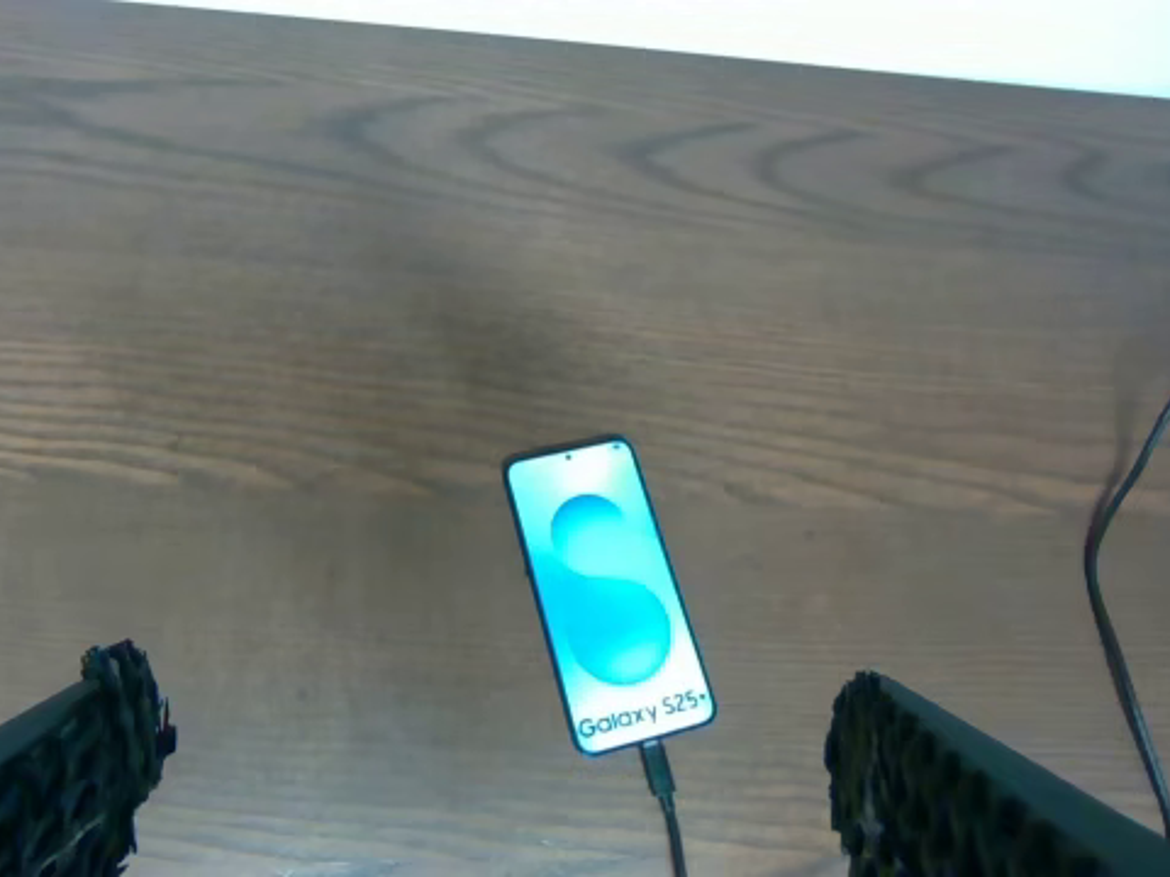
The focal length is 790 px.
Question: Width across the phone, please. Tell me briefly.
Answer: Around 7.4 cm, I'd say.

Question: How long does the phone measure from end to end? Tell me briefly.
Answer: About 16.0 cm, I think.

